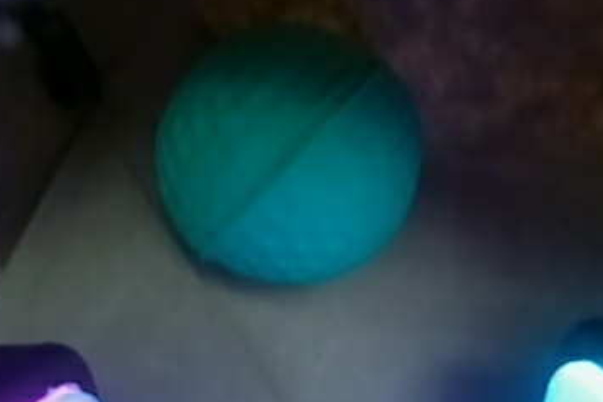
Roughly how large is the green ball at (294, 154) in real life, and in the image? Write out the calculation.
Actual size ≈ 4.1 cm
Edges: (157, 154), (421, 154)
Size in the image = 421 − 157 = 264 px
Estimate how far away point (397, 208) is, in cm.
8.6
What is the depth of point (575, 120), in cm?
10.4
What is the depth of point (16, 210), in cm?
9.9
